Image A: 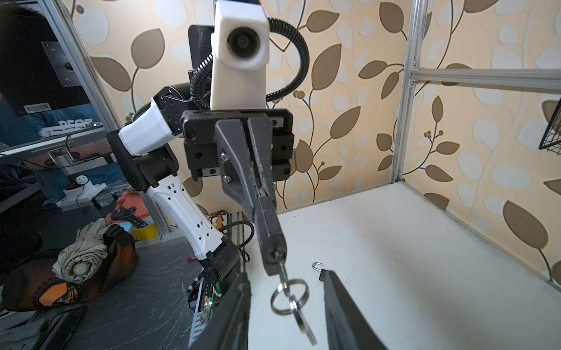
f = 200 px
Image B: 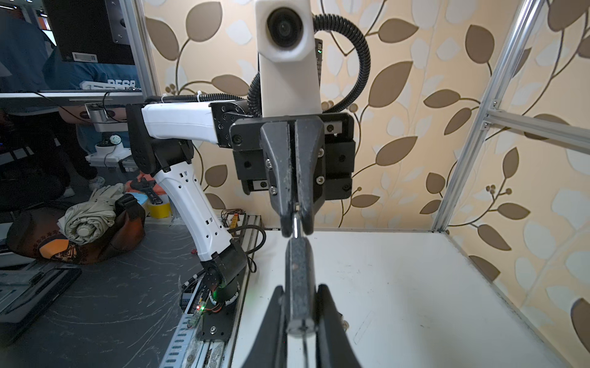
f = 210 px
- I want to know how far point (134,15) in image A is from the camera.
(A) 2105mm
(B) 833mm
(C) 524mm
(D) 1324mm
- C
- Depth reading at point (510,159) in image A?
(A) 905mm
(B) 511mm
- B
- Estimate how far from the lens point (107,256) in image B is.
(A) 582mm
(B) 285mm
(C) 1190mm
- A
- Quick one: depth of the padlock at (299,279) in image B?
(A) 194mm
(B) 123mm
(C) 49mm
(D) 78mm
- D
